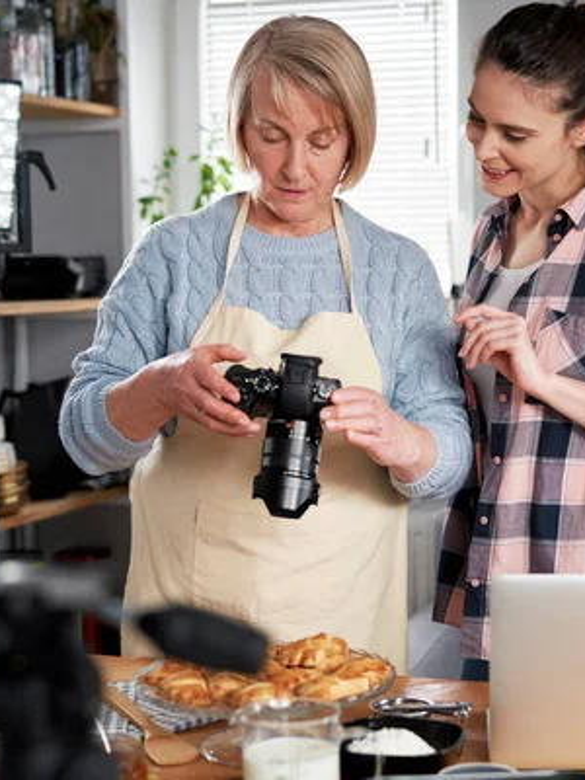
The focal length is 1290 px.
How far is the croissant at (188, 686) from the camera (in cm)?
129.1
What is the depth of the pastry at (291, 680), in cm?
131.2
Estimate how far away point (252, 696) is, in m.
1.277
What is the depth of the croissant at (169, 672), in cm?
133.6
